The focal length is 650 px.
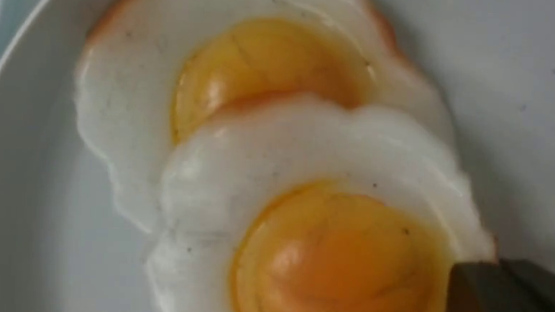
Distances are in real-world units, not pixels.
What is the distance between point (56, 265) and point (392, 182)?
8.3cm

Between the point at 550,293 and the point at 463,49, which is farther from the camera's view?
the point at 463,49

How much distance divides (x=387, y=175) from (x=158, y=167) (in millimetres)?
49

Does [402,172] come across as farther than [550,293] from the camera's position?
Yes

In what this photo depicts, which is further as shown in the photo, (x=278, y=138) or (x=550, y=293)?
(x=278, y=138)

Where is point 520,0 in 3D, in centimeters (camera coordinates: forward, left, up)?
(13.3, -4.8, 3.1)

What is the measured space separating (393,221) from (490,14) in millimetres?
46

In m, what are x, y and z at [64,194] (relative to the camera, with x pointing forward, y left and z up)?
(0.151, 0.050, -0.009)

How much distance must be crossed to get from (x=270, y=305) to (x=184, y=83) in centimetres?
4.9

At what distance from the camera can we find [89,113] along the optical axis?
14.2cm

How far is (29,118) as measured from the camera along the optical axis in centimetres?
14.2

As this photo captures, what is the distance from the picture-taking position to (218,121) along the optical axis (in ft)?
0.437

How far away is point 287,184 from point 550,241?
0.188 ft

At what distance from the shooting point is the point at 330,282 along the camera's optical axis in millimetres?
126

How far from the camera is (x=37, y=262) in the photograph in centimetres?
15.4

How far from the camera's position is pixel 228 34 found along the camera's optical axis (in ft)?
0.440

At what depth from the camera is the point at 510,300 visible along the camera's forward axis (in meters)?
0.100

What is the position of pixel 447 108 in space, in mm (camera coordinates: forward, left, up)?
(139, -35, 10)

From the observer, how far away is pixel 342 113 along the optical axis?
0.132 meters

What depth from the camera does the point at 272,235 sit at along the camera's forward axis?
13.0cm
